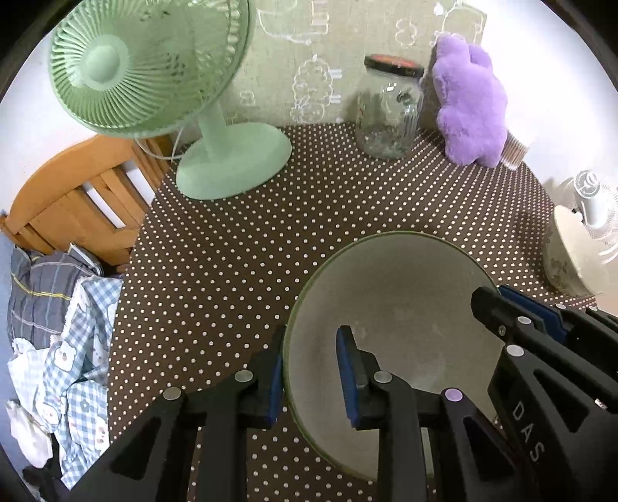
What's the range from the camera to the surface at column 246, row 155?
Answer: 27.7 cm
What's the range from the camera to the surface at column 436, row 144?
Answer: 31.9 cm
What's the range from the camera to the surface at column 157, row 177?
Answer: 36.2 cm
What's the range from the camera to the surface at column 247, row 299?
Answer: 20.4 cm
